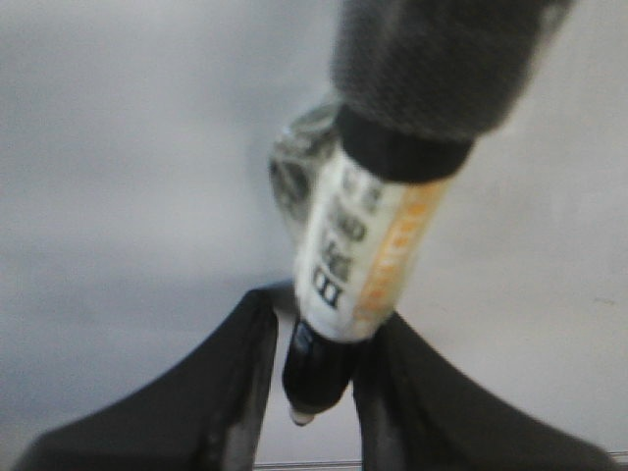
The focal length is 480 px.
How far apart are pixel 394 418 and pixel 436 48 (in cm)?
5.8

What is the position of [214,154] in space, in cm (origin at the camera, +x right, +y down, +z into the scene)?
(-1.9, -1.1, 8.9)

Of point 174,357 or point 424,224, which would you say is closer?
point 424,224

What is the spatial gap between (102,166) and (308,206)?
1.62 inches

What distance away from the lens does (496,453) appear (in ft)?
0.189

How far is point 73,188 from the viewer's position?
9.4 cm

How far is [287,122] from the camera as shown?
0.083m

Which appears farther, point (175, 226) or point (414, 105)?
point (175, 226)

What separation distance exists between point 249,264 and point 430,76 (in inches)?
2.87

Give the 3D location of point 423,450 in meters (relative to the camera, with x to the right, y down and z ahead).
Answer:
(0.014, 0.032, 0.065)

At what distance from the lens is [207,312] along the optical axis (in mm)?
127

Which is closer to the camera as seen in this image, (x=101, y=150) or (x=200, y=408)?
(x=200, y=408)

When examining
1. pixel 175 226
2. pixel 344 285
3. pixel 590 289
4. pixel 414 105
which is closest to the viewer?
pixel 414 105

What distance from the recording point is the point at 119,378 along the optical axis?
15.5 centimetres

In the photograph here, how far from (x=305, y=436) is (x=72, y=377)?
10.2cm

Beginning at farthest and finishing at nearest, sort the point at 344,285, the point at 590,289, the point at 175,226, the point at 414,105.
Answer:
the point at 590,289 → the point at 175,226 → the point at 344,285 → the point at 414,105

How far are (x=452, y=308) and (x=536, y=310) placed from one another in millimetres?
25

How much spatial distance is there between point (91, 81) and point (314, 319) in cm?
5.4

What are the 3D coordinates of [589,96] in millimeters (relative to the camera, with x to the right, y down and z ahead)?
(48, -21, 85)

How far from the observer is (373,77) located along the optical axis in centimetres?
5.4

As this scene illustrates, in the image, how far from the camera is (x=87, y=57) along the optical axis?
7.5cm

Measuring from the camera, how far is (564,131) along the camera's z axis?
91mm

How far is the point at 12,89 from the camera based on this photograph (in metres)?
0.078
